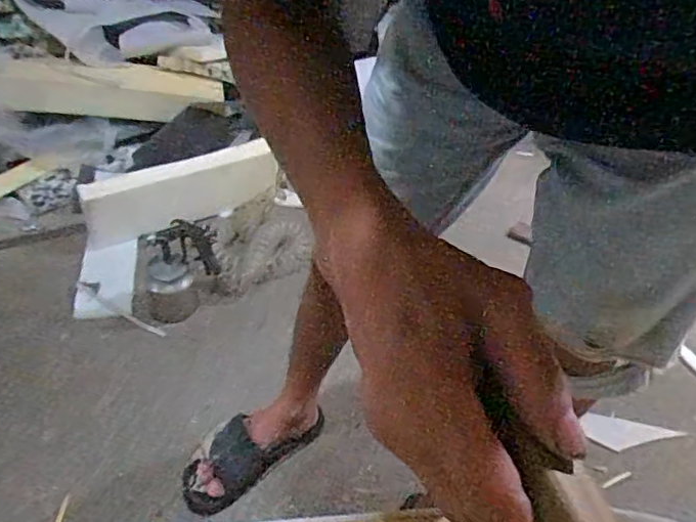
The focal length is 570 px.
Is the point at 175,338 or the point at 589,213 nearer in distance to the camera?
the point at 589,213

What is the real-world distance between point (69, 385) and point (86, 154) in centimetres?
81.5

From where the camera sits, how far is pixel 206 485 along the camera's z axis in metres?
0.928

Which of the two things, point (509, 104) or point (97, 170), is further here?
point (97, 170)

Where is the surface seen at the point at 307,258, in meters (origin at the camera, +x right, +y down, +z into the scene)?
(-0.102, -0.006, 1.430)

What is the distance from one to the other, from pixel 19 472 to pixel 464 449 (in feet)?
3.144

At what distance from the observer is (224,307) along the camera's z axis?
126.5 cm

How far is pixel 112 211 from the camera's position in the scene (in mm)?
1383

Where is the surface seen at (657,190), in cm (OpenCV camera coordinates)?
(24.0, -5.4, 45.9)

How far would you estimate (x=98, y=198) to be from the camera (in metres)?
1.388

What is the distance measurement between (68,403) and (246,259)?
0.500m

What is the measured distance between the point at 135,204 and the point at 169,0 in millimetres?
813

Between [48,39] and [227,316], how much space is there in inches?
41.82

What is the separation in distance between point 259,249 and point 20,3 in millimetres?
1007

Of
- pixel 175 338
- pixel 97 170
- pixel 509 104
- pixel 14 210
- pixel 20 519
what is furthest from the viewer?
pixel 97 170

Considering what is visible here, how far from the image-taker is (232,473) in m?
0.933

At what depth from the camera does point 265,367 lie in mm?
1256

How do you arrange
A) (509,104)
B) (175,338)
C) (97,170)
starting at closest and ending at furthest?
(509,104), (175,338), (97,170)

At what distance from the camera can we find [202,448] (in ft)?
3.174

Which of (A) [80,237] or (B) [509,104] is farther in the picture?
(A) [80,237]

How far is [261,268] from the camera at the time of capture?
1.342 m

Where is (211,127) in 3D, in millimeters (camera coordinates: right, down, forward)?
(-395, -386, 1643)

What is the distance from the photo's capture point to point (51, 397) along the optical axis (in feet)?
3.322
